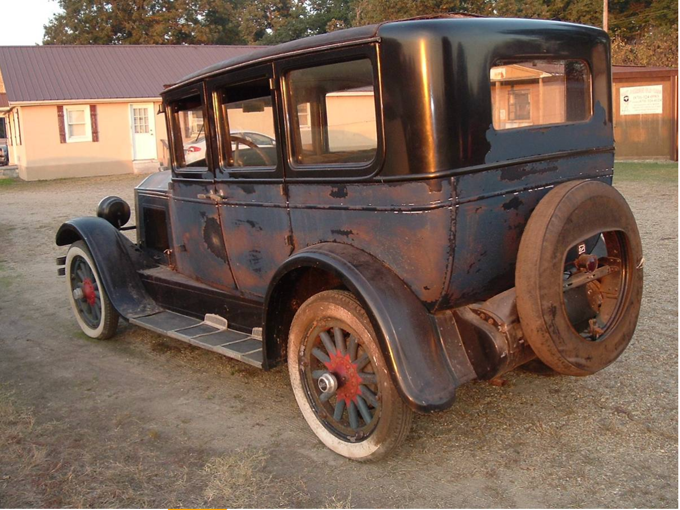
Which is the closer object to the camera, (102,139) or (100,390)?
(100,390)

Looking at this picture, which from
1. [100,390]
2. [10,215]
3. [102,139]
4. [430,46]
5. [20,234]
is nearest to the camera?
[430,46]

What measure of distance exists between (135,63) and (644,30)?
22.6m

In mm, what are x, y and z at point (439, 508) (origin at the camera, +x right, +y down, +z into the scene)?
(424, 1078, 2889)

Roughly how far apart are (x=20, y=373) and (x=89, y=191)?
1396cm

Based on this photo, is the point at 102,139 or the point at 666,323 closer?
the point at 666,323

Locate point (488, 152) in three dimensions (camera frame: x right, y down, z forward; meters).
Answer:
(0.68, -0.47, 3.12)

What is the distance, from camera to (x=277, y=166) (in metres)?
3.66

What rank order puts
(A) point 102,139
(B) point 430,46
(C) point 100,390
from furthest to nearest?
(A) point 102,139, (C) point 100,390, (B) point 430,46

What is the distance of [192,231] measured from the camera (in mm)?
4551

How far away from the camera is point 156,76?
80.0 feet

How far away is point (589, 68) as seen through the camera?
372 cm

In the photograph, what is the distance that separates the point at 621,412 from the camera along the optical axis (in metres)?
3.68

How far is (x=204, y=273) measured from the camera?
14.9ft

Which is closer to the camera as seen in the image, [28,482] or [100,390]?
[28,482]

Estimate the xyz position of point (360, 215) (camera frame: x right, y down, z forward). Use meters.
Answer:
(0.10, -0.19, 3.24)

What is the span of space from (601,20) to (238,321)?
30626 mm

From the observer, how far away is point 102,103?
2261 centimetres

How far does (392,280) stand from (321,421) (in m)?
0.88

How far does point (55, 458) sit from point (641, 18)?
33.7m

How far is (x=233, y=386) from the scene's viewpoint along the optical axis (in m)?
4.34

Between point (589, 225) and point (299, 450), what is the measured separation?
5.94 ft

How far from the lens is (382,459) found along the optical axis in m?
3.27
